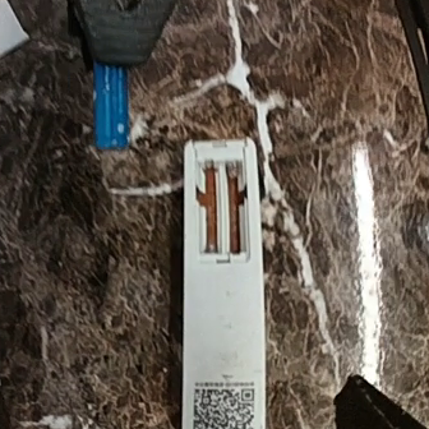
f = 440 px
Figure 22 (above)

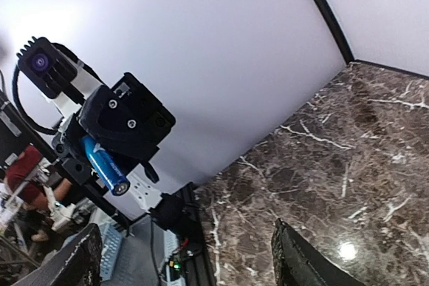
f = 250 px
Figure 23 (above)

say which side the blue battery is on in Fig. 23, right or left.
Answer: left
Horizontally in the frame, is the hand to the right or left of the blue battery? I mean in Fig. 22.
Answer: right
